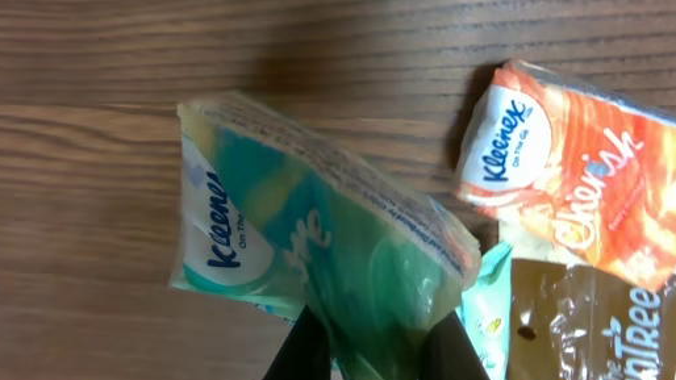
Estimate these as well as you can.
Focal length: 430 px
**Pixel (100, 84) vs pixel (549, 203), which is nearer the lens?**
Pixel (549, 203)

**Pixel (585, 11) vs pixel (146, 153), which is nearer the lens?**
Pixel (585, 11)

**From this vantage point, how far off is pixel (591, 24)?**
About 5.9 inches

